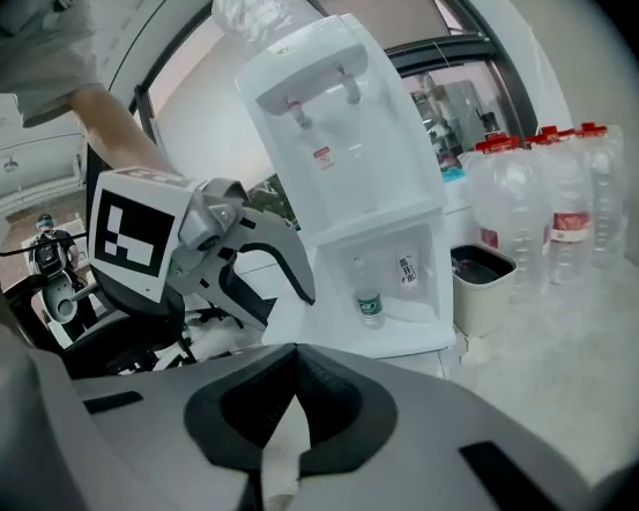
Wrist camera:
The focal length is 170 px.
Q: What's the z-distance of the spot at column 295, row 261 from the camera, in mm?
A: approx. 158 mm
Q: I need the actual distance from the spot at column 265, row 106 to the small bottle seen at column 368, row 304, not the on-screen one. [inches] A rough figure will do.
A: approx. 21 in
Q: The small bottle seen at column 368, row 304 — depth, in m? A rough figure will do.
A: approx. 0.47 m
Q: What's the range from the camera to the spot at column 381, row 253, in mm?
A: approx. 481 mm
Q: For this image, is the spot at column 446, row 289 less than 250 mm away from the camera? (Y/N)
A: N
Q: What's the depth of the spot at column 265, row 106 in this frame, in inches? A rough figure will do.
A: approx. 12 in
